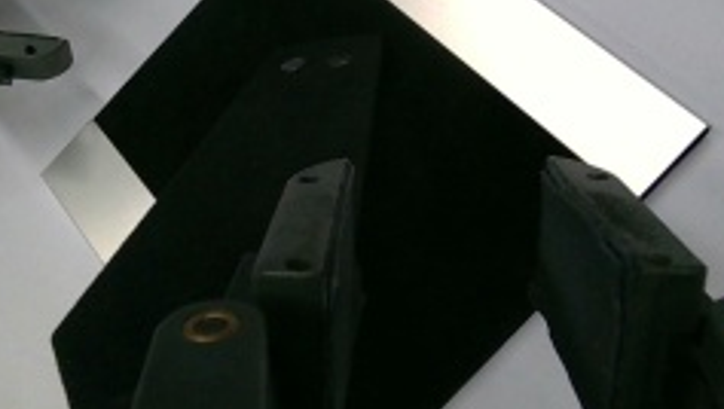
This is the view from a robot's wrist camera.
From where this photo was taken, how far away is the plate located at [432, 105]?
20.0 centimeters

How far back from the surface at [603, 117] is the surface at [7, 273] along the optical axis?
6.4 centimeters

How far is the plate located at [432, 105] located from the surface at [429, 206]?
3.1 centimeters

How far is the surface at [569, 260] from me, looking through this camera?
8.9 centimeters

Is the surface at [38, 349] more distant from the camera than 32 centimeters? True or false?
false

